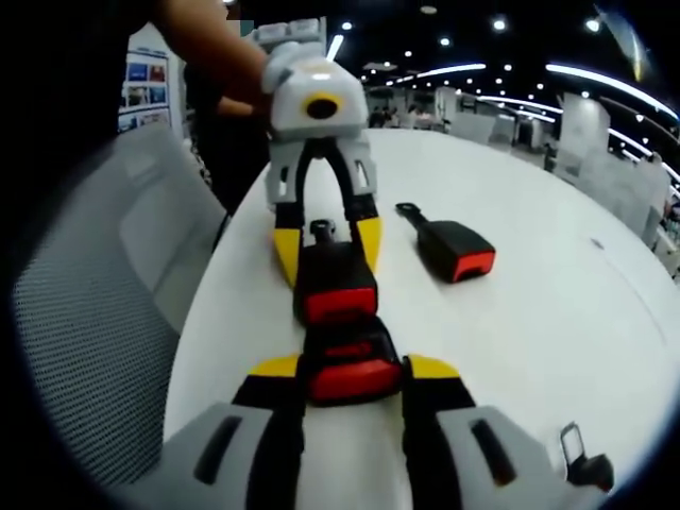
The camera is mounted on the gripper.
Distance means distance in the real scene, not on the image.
Going straight from point (362, 374) to point (509, 252) covers 215 mm.
Relative to the camera, point (537, 213) sits at a depth of 299 mm.
Point (362, 374) sits 98 mm from the camera.
The real-world distance between point (353, 183) and point (537, 213) is approximately 365 mm.
The range from the camera to point (458, 162) is 559 mm.
Seen from the camera, of point (341, 410) and point (353, 183) the further one is point (353, 183).
